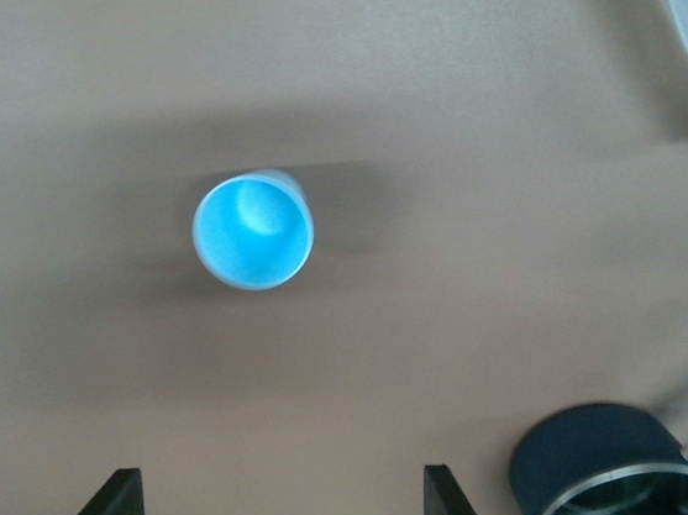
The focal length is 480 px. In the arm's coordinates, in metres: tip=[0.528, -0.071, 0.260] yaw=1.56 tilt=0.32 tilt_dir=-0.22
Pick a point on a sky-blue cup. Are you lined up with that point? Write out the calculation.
Sky-blue cup: at (252, 222)
Going straight down, the gripper lands at: (320, 242)
Error right in the image ≈ -0.055 m
Error up in the image ≈ 0.016 m
Image right, in the arm's axes = (cos(yaw), sin(yaw)) = (cos(1.56), sin(1.56)) = (0.011, 1.000)
Image up, in the arm's axes = (-sin(yaw), cos(yaw)) = (-1.000, 0.011)
Move = error right · image right + error up · image up = -0.055 · (0.011, 1.000) + 0.016 · (-1.000, 0.011) = (-0.017, -0.055) m
Target = tip + move = (0.528, -0.071) + (-0.017, -0.055) = (0.511, -0.126) m
Distance to move = √((-0.017)² + (-0.055)²) = 0.058 m
Lined up (within 0.02 m)? 0.058 ≥ 0.02, so no
